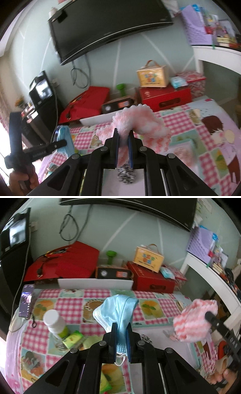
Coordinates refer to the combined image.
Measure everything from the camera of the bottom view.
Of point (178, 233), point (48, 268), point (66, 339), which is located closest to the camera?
point (66, 339)

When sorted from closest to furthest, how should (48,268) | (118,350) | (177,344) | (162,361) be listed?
(162,361), (118,350), (177,344), (48,268)

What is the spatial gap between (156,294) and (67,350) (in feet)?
1.639

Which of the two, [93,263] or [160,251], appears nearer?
[93,263]

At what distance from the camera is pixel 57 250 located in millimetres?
426

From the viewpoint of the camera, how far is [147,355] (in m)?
0.061

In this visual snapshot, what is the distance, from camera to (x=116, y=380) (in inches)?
7.54

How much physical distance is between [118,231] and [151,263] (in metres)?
0.329

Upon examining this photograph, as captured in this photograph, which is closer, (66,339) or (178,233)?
(66,339)

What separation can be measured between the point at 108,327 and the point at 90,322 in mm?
215

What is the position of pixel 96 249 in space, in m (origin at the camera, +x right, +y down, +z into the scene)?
(-0.167, -0.373, 0.568)

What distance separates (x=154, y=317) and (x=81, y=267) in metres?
0.406

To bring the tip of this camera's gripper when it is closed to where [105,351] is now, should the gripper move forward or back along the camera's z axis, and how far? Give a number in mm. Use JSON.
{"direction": "back", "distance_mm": 57}

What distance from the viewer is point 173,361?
0.051 metres

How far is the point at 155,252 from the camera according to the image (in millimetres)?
535

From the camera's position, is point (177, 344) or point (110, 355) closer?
point (110, 355)

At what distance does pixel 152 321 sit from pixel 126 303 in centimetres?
29.3

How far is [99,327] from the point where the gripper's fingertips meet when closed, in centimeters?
19.9

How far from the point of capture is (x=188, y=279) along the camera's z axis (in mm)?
917

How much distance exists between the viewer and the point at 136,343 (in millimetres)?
78

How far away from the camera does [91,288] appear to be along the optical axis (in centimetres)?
46.4

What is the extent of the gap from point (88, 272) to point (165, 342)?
45.7cm

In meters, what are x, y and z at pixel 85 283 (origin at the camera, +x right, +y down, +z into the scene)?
(-0.174, -0.092, 0.441)

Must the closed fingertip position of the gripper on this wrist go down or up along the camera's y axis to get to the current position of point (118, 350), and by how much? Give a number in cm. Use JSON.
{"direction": "down", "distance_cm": 2.6}

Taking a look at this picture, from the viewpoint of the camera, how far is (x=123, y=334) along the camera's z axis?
105mm

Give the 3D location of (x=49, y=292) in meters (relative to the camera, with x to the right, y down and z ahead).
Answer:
(-0.346, -0.046, 0.355)

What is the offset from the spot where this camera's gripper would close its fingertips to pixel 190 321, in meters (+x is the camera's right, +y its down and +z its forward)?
(0.130, 0.001, 0.001)
